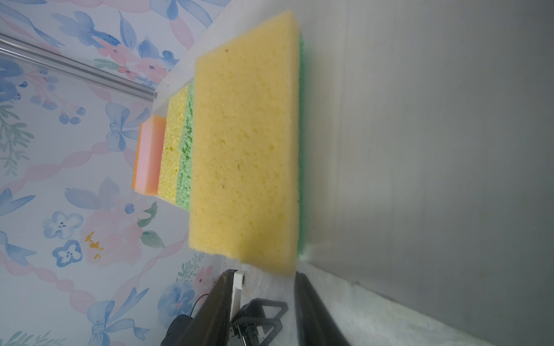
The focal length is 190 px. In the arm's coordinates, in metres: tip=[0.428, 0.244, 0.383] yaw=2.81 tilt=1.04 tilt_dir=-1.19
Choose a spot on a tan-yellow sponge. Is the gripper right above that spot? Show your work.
Tan-yellow sponge: pixel (244, 150)
Spot straight below the gripper: (283, 277)
Offset right in the image ≈ -0.001 m
Offset up in the image ≈ 0.062 m
Image right, in the arm's axes = (cos(yaw), sin(yaw)) = (cos(2.81), sin(2.81)) = (-0.946, 0.326)
Image up, in the arm's axes = (-sin(yaw), cos(yaw)) = (-0.326, -0.946)
Move = offset right × image right + offset up × image up = -0.001 × (-0.946, 0.326) + 0.062 × (-0.326, -0.946) = (-0.019, -0.059) m
Goal = tip + move = (0.428, 0.244) + (-0.019, -0.059) = (0.409, 0.185) m
Distance to move = √((-0.019)² + (-0.059)²) = 0.062 m
Lined up (within 0.02 m)? 0.062 ≥ 0.02, so no
